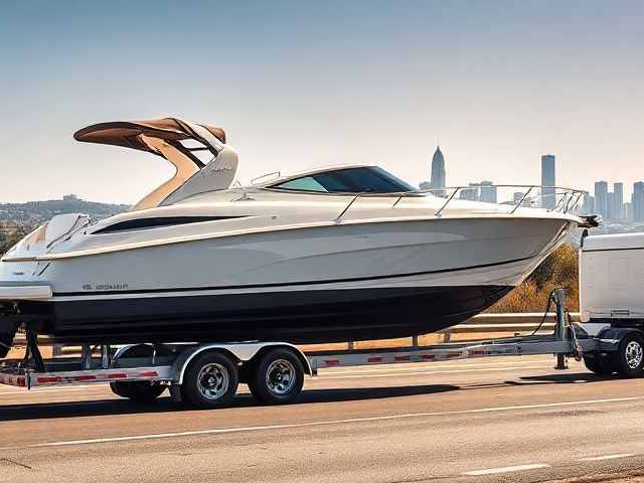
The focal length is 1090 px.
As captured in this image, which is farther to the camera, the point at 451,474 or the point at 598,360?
the point at 598,360

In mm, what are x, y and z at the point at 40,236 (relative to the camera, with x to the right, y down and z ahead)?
(-3906, -63, 15023)

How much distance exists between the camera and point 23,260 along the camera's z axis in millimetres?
14785

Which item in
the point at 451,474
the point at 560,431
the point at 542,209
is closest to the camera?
the point at 451,474

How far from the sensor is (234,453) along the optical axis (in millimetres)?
10210

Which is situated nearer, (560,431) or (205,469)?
(205,469)

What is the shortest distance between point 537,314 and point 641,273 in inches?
311

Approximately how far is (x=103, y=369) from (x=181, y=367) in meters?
1.01

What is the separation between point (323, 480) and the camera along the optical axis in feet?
29.0

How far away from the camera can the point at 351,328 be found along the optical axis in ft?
53.1

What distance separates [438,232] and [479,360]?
7.62m

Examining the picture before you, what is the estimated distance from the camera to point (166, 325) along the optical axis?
14729 millimetres

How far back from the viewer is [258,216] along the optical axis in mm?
15296

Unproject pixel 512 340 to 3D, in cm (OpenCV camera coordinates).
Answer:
(311, 162, 1781)

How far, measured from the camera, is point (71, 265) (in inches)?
558

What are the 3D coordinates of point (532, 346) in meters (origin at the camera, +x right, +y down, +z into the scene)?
(3.40, 1.69, 17.61)

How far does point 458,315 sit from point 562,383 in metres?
2.06

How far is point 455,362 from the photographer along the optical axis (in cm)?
2284

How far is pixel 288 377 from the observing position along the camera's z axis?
15009mm

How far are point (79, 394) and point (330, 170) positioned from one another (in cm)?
521

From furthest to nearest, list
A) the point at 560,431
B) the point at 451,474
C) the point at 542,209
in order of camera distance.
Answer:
the point at 542,209 → the point at 560,431 → the point at 451,474

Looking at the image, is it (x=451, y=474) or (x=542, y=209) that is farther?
(x=542, y=209)

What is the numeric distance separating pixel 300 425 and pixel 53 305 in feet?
12.7
